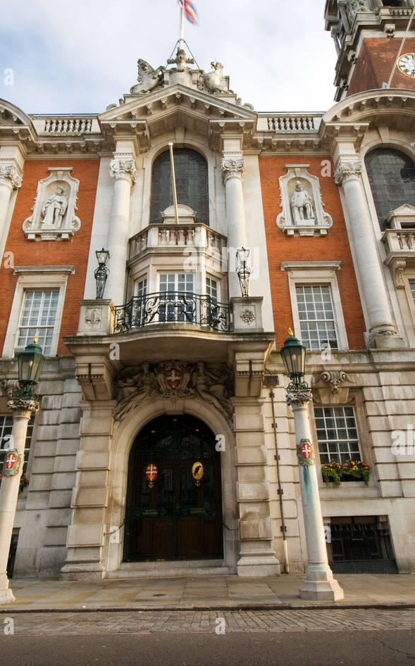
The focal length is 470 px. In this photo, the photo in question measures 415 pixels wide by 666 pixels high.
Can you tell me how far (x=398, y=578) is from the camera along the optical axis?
13062 millimetres

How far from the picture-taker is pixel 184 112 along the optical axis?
66.2 feet

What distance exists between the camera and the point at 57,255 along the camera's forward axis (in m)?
18.7

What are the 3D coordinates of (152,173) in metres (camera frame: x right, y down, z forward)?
(-2.45, -7.13, 20.59)

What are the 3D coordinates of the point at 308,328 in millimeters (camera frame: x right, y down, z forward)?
(3732, -208, 17428)

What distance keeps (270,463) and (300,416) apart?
13.7ft

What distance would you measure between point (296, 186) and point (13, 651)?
18372mm

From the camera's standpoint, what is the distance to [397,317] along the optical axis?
17407 mm

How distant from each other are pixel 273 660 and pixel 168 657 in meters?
1.29

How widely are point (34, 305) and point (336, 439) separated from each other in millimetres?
11977

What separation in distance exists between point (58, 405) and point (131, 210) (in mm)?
8364

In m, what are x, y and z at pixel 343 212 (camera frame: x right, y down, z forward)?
(5.76, -5.11, 19.50)

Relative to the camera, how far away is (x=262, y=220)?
19064mm

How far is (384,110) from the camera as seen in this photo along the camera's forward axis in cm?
2050

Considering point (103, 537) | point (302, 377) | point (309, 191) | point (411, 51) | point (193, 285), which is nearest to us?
point (302, 377)

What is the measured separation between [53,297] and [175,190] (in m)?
6.24

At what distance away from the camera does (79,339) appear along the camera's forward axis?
14017mm

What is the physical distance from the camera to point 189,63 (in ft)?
74.9

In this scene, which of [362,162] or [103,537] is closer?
[103,537]

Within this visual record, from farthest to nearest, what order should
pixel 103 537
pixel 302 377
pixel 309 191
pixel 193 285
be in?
pixel 309 191
pixel 193 285
pixel 103 537
pixel 302 377

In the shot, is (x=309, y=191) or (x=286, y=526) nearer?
(x=286, y=526)

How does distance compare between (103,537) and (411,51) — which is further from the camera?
(411,51)

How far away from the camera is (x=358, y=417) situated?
1601 centimetres
